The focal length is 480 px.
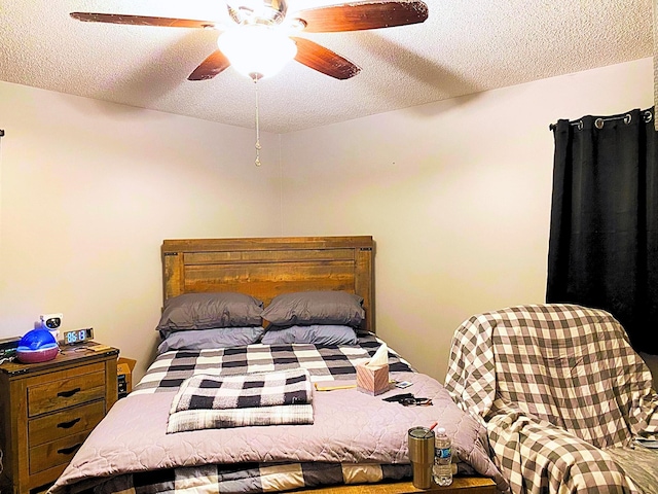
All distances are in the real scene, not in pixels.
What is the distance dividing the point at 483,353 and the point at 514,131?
4.96ft

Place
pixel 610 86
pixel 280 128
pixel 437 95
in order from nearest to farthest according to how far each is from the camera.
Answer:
1. pixel 610 86
2. pixel 437 95
3. pixel 280 128

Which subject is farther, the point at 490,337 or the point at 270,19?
the point at 490,337

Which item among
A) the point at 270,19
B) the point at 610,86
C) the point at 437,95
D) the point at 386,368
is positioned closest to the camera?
the point at 270,19

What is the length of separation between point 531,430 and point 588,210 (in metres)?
1.41

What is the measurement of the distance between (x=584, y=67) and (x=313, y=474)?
2.56 m

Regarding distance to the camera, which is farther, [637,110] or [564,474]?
[637,110]

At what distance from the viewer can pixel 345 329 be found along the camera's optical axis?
3182mm

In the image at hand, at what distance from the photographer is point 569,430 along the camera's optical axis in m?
2.12

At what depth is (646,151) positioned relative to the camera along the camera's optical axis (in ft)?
8.35

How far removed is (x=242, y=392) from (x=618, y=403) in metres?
1.74

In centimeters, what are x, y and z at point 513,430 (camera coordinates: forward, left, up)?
(195, -75, -75)

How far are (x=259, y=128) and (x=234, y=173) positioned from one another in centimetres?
44

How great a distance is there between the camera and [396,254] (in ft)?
12.0

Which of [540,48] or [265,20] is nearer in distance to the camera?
[265,20]

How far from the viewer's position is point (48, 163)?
2984 millimetres

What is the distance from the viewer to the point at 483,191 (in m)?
3.17

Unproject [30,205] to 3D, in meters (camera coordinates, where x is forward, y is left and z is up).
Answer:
(2.91, 1.82, 0.25)

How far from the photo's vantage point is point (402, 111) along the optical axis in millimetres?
3559

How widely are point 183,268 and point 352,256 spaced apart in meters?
1.26

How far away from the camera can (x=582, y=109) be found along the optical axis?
2.77 metres

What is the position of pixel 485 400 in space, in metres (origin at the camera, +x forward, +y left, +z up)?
(2.12, -0.69, -0.68)

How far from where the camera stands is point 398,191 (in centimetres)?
362
